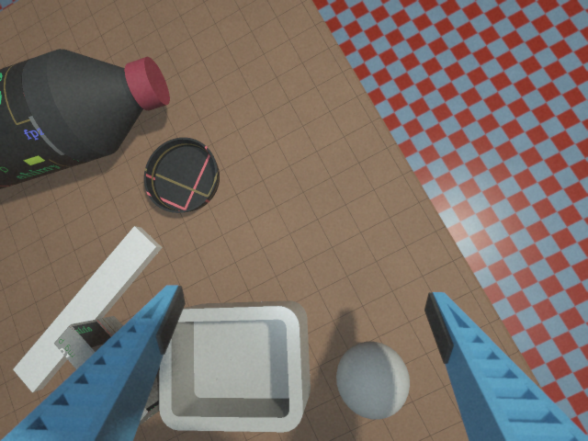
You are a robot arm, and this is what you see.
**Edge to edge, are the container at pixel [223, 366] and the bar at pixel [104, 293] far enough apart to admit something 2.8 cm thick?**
yes

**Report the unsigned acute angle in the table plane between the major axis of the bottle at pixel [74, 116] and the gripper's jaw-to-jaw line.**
16°

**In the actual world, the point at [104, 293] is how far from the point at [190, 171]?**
10.0 cm

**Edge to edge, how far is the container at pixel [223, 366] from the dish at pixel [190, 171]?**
6.1 cm

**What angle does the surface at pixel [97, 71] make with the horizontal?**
37°

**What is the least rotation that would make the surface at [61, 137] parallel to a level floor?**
56°

